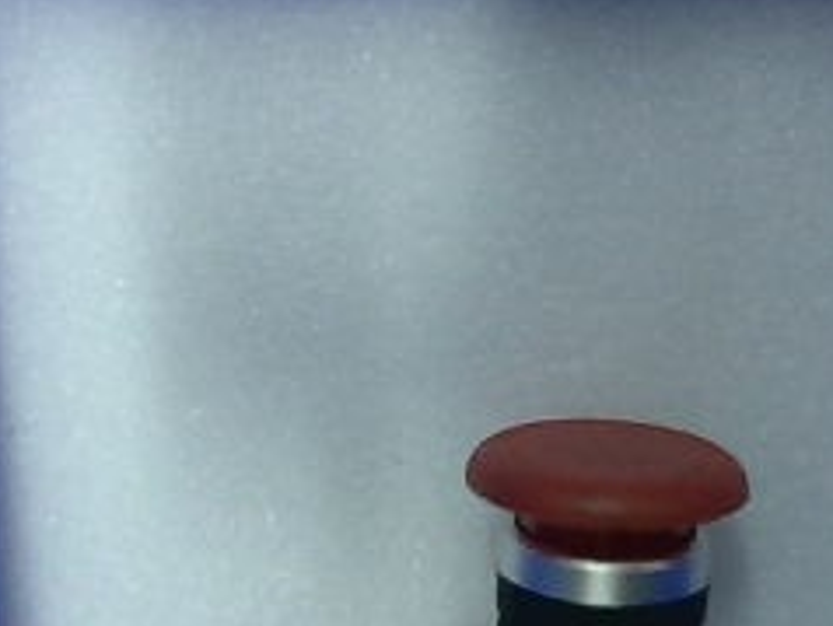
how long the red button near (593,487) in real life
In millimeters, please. 36
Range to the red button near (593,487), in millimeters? 206
